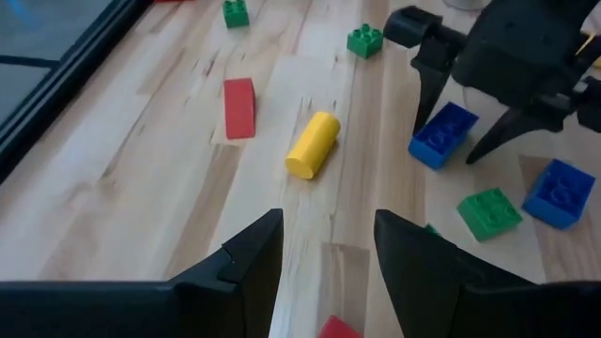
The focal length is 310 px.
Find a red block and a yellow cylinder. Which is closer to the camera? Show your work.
Red block: at (238, 106), depth ≈ 31.8 cm
Yellow cylinder: at (313, 144), depth ≈ 27.3 cm
Depths: 27.3 < 31.8
Closer: yellow cylinder
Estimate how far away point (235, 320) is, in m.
0.055
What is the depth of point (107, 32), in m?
0.400
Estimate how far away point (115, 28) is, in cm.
41.2
